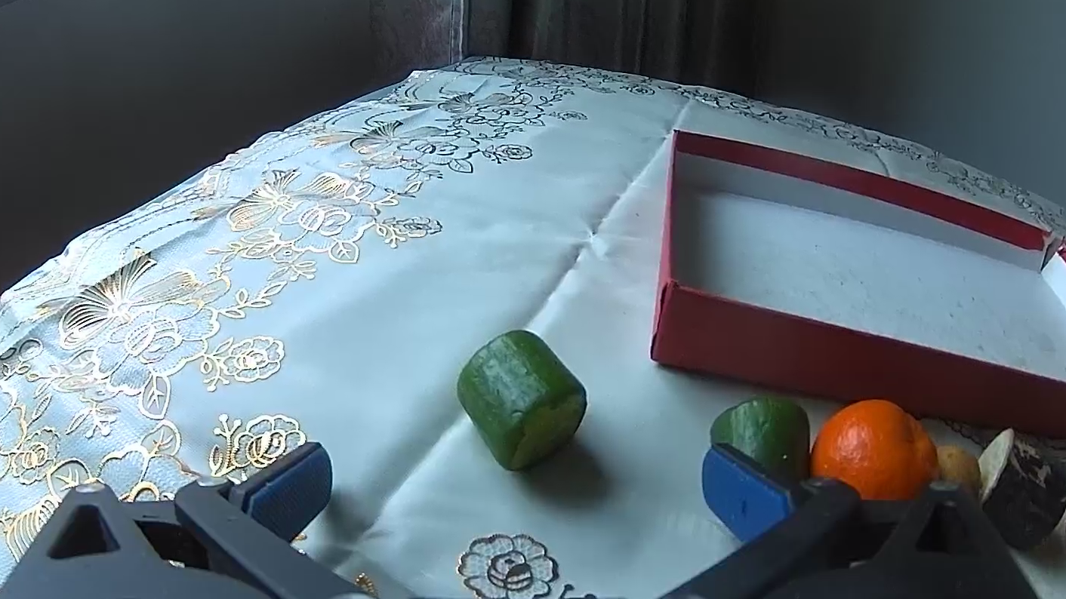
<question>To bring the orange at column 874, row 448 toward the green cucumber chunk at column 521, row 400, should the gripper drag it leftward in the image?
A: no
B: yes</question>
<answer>B</answer>
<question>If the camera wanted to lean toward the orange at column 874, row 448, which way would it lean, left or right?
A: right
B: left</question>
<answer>A</answer>
